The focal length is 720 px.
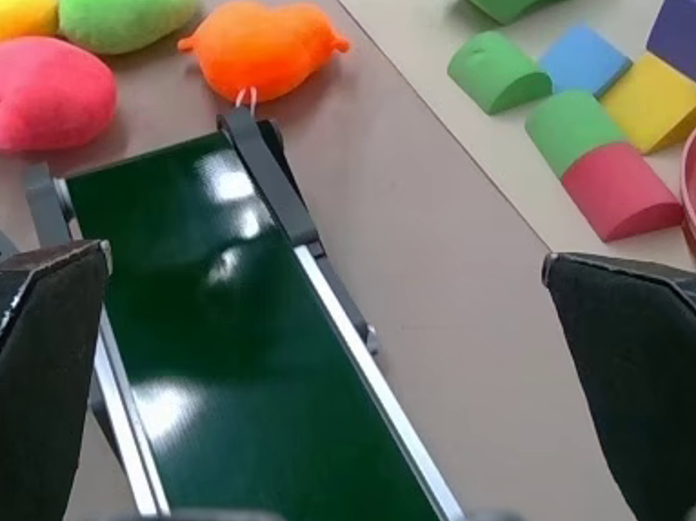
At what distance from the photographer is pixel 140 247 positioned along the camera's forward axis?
0.294 m

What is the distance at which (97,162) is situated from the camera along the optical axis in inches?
15.63

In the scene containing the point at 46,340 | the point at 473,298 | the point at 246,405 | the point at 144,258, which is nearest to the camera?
the point at 46,340

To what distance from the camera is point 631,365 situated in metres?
0.086

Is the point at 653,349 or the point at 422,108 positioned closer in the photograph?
the point at 653,349

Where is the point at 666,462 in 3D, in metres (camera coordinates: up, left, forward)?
(-0.021, -0.033, 0.080)

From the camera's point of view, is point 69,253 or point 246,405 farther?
point 246,405

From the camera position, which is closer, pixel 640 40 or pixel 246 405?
pixel 246 405

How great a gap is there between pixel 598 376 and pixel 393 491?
6.15 inches

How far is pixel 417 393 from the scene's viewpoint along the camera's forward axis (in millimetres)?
324

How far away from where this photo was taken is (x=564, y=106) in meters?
0.420

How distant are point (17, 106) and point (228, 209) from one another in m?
0.143

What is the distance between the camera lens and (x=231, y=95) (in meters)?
0.410

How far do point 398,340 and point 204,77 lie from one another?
200 mm

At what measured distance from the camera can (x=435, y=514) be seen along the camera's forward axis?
23.4 centimetres

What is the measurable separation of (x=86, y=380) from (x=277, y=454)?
0.531 ft

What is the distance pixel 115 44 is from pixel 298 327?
272 millimetres

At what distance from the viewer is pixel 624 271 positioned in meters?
0.084

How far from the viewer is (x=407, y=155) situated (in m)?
0.419

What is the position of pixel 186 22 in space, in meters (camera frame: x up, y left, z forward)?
(0.165, 0.112, 0.480)

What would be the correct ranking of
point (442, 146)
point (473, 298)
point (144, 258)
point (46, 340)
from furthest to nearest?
point (442, 146) → point (473, 298) → point (144, 258) → point (46, 340)

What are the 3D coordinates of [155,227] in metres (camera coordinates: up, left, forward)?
(0.014, 0.083, 0.301)

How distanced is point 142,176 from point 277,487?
0.155 m
